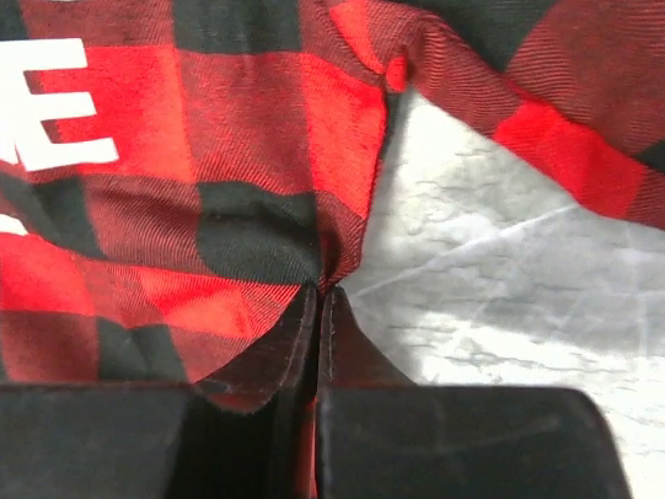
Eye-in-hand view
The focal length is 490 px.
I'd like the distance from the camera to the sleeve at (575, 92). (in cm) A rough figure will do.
10 cm

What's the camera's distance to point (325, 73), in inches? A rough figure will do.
5 in

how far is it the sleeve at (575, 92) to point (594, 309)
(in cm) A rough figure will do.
6 cm

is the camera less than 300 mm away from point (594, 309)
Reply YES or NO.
YES

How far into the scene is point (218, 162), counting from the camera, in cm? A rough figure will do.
14 cm

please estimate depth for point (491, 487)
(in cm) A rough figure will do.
3 cm

